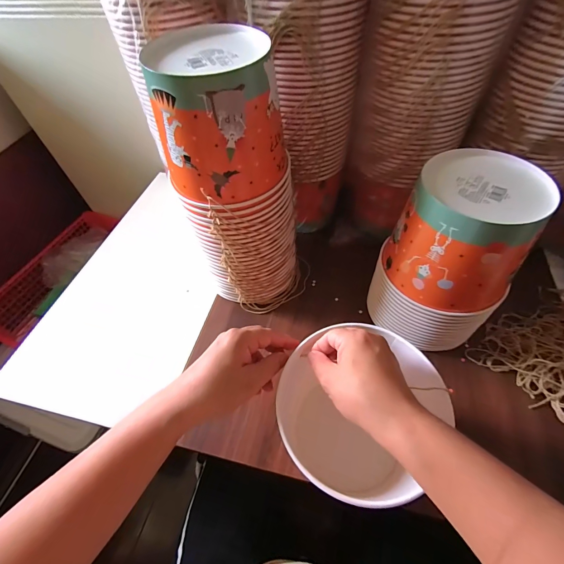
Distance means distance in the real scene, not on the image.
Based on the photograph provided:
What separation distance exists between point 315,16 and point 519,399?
0.547 meters

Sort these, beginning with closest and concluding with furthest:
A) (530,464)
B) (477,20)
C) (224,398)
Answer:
(224,398)
(477,20)
(530,464)

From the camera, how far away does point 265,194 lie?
385mm

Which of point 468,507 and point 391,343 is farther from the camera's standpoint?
point 391,343

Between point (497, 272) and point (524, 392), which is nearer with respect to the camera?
point (497, 272)

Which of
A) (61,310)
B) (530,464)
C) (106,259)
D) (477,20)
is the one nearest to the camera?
(477,20)

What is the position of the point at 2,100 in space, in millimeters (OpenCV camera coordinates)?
(-820, -532, 908)

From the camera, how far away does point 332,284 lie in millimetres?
554

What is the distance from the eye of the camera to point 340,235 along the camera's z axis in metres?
0.594

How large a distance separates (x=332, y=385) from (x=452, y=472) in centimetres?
10.1

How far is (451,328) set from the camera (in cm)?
41.8

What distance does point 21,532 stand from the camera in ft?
0.766

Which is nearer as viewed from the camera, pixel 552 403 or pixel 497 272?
pixel 497 272

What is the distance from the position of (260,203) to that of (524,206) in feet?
0.924

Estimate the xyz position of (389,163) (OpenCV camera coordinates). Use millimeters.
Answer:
(168, -184, 481)

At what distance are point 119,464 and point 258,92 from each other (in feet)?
1.179

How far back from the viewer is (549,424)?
15.72 inches

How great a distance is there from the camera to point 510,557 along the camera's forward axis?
0.182m

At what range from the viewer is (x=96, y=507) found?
0.254 meters

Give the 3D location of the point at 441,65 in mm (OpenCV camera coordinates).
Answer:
(187, -255, 365)

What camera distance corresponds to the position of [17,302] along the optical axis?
0.917 metres

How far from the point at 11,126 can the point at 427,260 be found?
127.5cm

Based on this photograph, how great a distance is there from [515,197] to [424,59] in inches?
7.65
